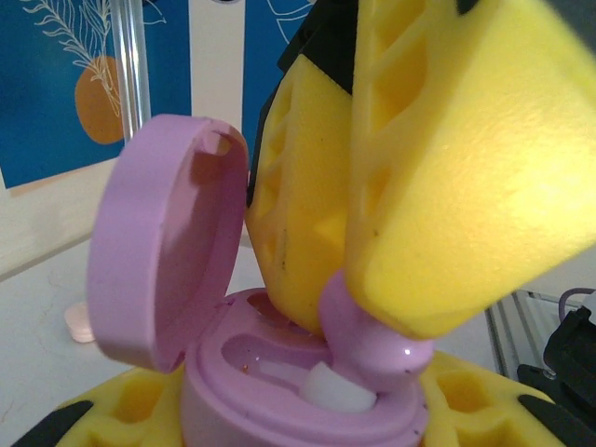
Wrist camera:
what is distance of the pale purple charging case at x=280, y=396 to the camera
5.7 centimeters.
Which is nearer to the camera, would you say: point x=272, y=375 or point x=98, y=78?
Point x=272, y=375.
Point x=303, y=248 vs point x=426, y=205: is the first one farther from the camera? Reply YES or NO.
YES.
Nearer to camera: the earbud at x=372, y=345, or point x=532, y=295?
The earbud at x=372, y=345.
